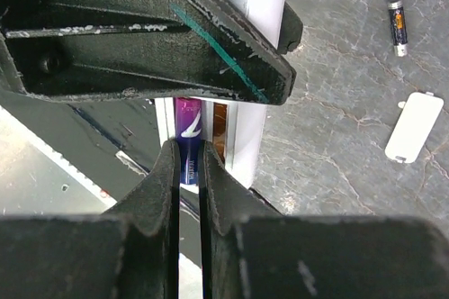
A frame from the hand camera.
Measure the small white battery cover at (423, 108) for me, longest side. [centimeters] Judging from the image, the small white battery cover at (423, 108) is about 6.2 centimeters long.
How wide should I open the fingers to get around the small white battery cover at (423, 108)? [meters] Side to side, the width of the small white battery cover at (423, 108) is about 0.028 meters.
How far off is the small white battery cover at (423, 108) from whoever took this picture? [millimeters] The small white battery cover at (423, 108) lies at roughly 287 millimeters from the camera.
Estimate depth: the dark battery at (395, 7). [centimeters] The range from the camera to the dark battery at (395, 7) is 25.7 centimeters.
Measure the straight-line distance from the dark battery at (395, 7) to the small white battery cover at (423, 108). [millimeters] The real-world distance between the dark battery at (395, 7) and the small white battery cover at (423, 108) is approximately 90 millimeters.
